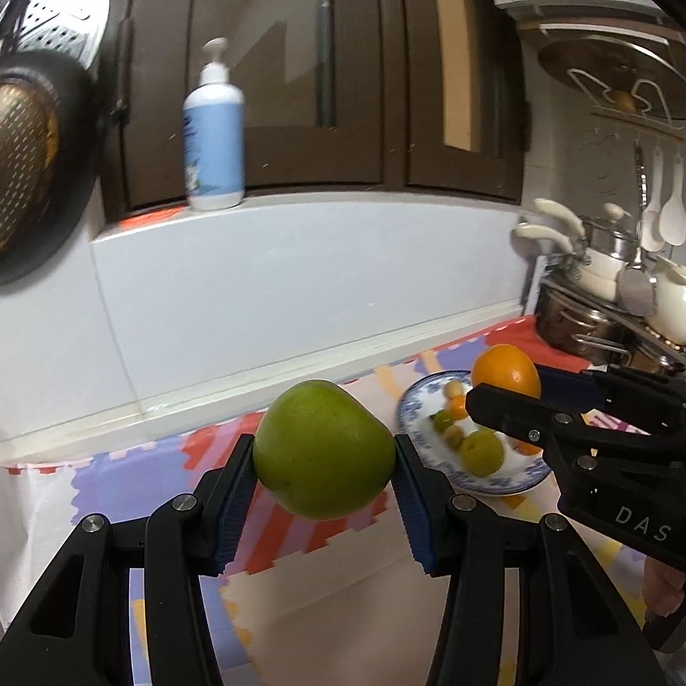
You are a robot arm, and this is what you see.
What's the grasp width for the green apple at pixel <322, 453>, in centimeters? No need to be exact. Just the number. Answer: 4
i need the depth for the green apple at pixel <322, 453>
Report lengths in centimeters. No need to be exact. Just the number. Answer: 9
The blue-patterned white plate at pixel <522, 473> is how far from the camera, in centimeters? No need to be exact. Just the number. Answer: 29
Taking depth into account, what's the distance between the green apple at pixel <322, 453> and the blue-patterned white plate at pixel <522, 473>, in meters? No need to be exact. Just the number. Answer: 0.31
